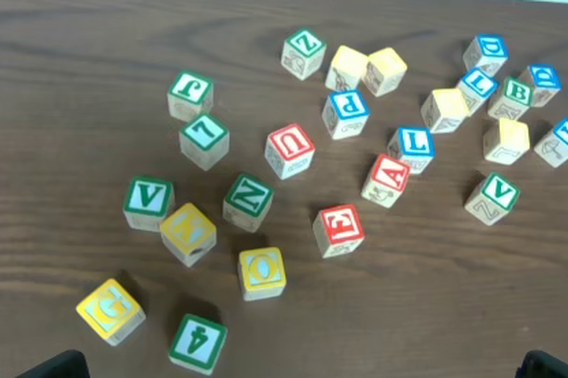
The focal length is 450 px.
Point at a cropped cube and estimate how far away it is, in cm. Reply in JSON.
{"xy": [288, 143], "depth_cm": 36.8}
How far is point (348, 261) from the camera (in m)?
0.37
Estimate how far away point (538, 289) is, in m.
0.39
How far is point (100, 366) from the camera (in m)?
0.30
